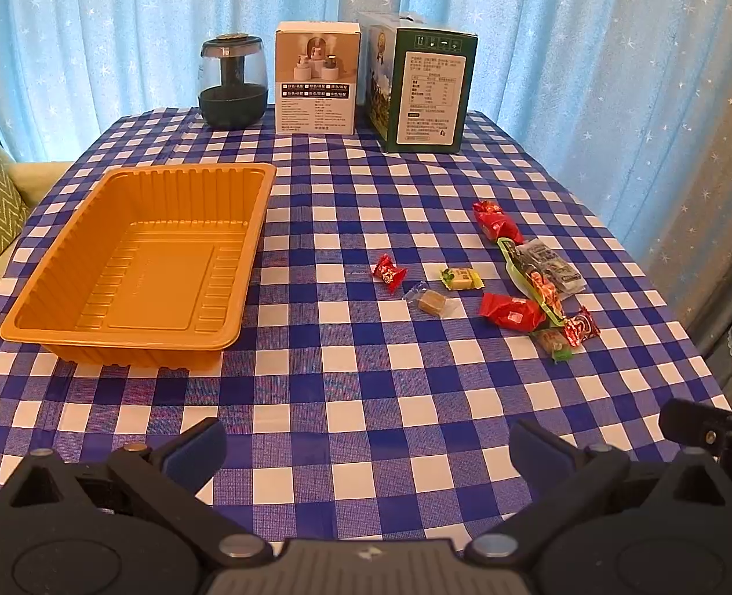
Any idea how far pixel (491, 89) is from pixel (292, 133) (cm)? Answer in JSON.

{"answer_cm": 48.2}

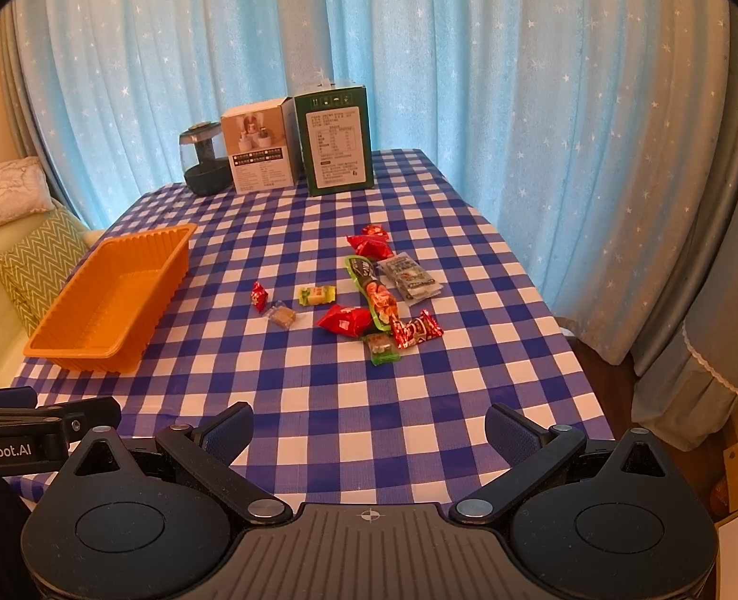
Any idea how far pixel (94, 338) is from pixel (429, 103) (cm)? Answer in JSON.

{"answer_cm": 88.1}

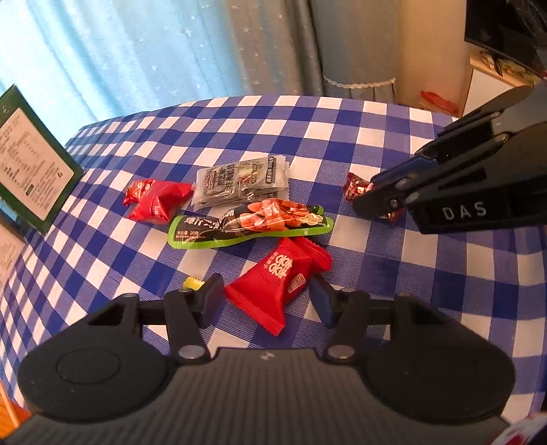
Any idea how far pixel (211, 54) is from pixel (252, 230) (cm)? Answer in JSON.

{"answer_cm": 87.3}

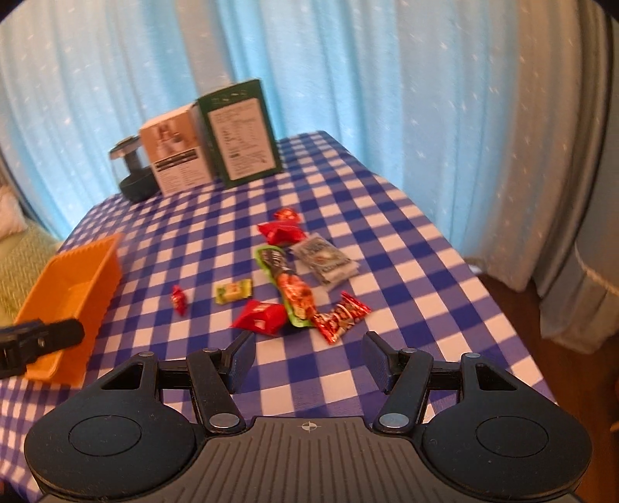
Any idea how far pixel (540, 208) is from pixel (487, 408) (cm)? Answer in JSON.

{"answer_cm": 116.1}

